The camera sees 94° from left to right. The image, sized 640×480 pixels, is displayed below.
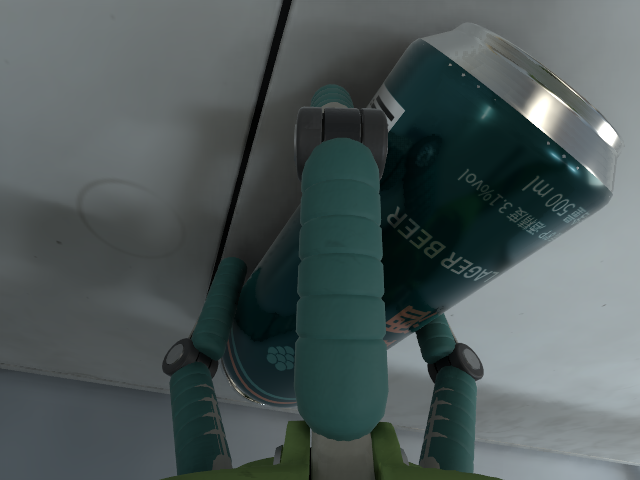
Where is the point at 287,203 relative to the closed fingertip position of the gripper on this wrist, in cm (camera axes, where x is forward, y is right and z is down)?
(1.0, -1.8, -1.4)

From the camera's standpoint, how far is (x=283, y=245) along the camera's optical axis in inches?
4.19

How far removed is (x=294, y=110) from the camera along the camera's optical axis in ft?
0.37

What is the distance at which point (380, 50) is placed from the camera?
100mm

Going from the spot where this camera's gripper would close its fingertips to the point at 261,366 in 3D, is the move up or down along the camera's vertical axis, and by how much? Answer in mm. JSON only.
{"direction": "down", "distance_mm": 55}

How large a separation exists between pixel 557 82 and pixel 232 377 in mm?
148

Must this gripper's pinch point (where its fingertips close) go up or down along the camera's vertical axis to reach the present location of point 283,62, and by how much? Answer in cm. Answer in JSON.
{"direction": "up", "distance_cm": 5.8}

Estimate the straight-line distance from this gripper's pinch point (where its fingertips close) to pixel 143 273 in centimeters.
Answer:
11.7

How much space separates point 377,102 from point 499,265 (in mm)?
53

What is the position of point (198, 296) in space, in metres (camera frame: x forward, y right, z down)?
(0.188, -0.077, 0.036)

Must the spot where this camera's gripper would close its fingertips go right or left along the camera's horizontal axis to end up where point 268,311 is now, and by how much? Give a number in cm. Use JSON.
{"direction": "left", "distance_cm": 2.2}

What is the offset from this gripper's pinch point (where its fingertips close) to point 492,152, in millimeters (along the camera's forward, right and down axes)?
(-72, 32, -14)

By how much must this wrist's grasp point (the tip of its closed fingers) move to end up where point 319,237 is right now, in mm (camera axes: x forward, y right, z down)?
(-87, -2, 3)

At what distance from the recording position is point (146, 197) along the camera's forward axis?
0.457 ft

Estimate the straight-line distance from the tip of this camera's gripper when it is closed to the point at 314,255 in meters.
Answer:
0.09

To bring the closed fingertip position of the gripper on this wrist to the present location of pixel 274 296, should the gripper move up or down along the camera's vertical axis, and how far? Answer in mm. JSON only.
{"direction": "down", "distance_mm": 24}

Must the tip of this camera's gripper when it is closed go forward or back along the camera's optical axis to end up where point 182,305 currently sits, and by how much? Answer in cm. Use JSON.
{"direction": "forward", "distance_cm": 6.3}

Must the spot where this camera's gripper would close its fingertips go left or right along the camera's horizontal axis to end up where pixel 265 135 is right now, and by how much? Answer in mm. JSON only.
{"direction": "left", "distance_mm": 24}

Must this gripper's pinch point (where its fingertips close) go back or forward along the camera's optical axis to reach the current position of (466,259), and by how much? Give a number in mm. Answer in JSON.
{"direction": "back", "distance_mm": 58}

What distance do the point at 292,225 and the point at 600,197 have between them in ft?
0.27
